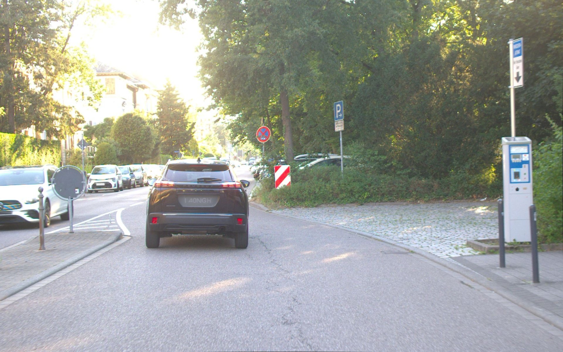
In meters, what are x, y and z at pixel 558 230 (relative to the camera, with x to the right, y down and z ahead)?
(4.35, 0.90, 15.68)

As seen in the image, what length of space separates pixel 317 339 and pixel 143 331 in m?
1.57

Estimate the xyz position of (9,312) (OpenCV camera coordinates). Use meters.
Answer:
(-2.63, 1.36, 9.80)

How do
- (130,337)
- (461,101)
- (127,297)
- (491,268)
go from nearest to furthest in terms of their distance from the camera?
(130,337) → (127,297) → (491,268) → (461,101)

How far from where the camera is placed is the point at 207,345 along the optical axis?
27.4ft

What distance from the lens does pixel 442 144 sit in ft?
105

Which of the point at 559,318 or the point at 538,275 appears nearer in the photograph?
the point at 559,318

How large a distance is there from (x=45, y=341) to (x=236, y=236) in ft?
29.0

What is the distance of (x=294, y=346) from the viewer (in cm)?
835

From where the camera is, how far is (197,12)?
36307 millimetres

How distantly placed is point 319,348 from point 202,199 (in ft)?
27.2

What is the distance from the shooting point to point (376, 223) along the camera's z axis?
24.0 meters

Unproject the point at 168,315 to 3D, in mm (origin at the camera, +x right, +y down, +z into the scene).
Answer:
(-1099, 1408, 9965)

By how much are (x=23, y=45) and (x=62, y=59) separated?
300 centimetres

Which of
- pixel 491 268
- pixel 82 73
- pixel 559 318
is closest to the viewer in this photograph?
pixel 559 318

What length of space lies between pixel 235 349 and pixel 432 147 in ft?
80.7

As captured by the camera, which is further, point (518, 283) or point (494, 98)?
point (494, 98)

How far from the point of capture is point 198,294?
11.4 meters

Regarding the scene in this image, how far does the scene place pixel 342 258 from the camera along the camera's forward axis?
16.0m

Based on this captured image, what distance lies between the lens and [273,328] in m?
9.14

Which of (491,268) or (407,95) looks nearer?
(491,268)

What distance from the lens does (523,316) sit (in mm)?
10157

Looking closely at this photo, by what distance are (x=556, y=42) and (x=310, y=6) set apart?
733 cm
